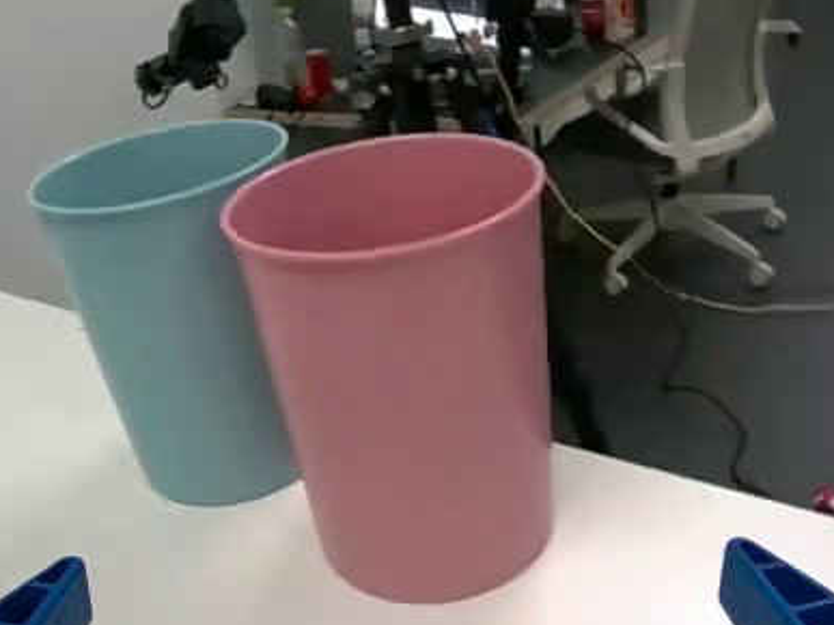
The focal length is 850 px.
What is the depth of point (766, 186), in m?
3.02
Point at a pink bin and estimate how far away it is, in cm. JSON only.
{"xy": [404, 324], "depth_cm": 38.1}
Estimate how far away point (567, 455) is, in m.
0.57
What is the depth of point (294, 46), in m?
2.03
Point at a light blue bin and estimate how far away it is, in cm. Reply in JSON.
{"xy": [145, 253], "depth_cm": 47.9}
